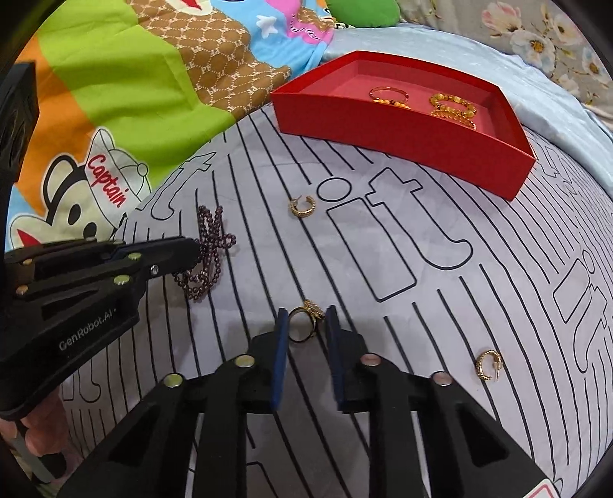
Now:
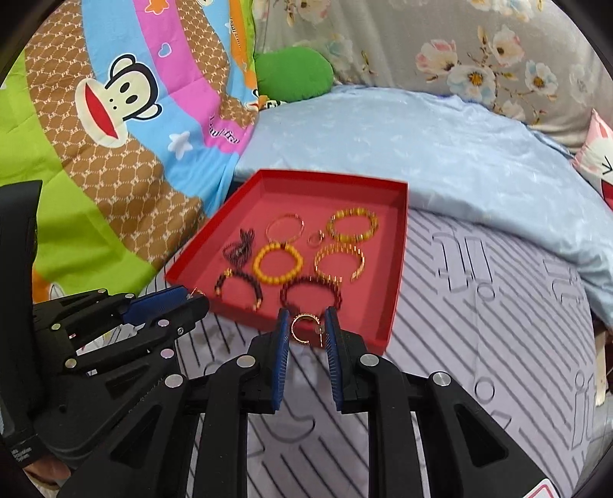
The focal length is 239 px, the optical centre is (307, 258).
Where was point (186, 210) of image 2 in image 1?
[275, 73]
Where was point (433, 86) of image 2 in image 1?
[497, 42]
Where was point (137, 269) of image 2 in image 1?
[212, 118]
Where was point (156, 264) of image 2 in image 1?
[237, 113]
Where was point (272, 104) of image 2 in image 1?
[341, 25]
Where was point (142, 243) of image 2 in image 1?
[220, 97]
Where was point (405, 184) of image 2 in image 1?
[497, 86]
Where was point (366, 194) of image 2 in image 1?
[461, 88]
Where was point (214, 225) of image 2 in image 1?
[319, 75]
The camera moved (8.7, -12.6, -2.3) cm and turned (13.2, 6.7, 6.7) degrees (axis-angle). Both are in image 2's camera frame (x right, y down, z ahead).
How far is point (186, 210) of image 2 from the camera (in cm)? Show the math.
Same point in image 1: (275, 73)
Lens distortion: too large to triangulate
Estimated depth: about 35.9 cm
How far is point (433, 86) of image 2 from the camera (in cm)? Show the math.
Same point in image 1: (497, 42)
Lens distortion: too large to triangulate
Estimated depth: about 69.4 cm
